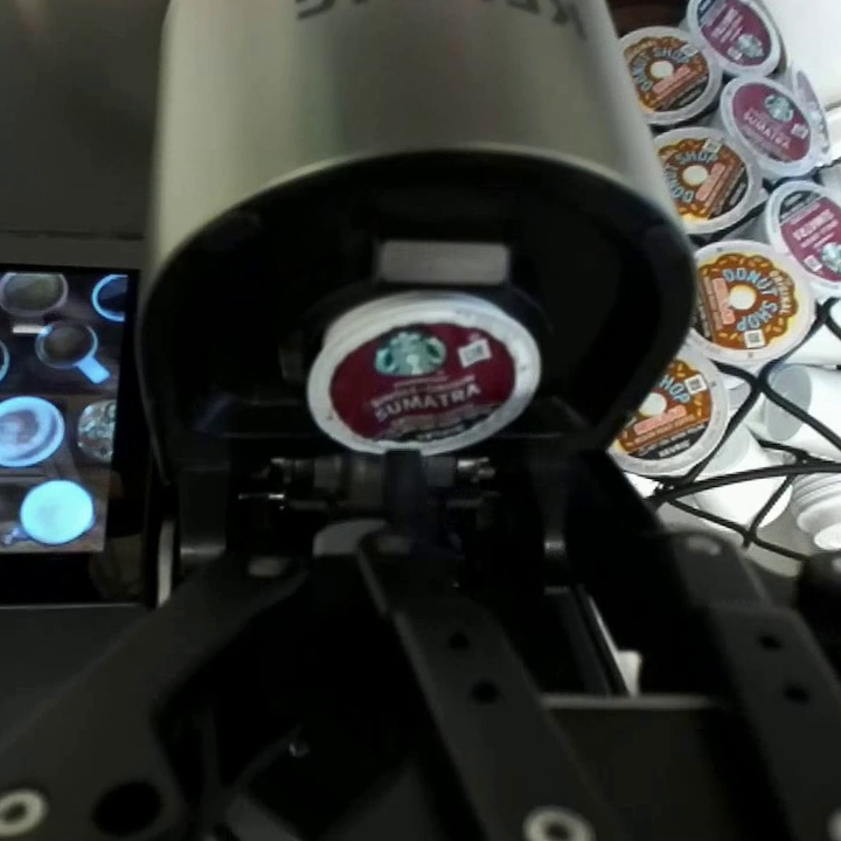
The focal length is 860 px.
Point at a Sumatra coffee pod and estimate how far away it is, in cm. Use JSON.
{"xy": [424, 372], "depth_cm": 18.0}
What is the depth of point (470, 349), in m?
0.18
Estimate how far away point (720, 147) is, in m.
0.35
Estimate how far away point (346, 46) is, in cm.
15.5
